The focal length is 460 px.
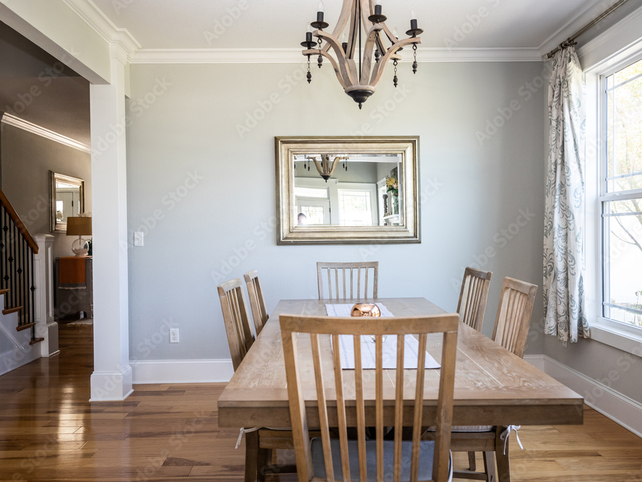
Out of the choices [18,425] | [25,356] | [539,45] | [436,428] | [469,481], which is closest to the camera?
[436,428]

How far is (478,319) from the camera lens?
2382 mm

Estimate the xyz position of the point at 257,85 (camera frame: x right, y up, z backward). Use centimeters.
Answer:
(-50, 121, -356)

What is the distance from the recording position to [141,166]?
11.6 feet

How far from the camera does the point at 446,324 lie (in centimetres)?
108

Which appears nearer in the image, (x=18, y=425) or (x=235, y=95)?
(x=18, y=425)

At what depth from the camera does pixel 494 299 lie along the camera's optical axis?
144 inches

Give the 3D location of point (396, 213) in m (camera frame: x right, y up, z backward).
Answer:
(0.59, 0.22, -3.61)

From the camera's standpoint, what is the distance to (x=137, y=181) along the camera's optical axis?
11.6ft

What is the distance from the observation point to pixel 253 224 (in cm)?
357

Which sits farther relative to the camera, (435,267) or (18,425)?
(435,267)

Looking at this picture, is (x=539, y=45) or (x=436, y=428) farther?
(x=539, y=45)

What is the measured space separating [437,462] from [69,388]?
3.19m

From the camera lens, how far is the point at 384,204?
362cm

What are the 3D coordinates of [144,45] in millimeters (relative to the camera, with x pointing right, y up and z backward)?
(-1322, 1462, -3403)

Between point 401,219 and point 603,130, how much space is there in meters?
1.47

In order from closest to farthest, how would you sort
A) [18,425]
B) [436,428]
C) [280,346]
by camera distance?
1. [436,428]
2. [280,346]
3. [18,425]

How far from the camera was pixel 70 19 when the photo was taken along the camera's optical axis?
105 inches

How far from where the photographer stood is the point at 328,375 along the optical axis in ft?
4.72

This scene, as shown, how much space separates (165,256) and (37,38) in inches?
66.0

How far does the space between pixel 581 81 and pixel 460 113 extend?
85 cm

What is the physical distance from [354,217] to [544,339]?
1.78 m

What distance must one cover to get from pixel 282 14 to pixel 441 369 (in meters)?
2.60
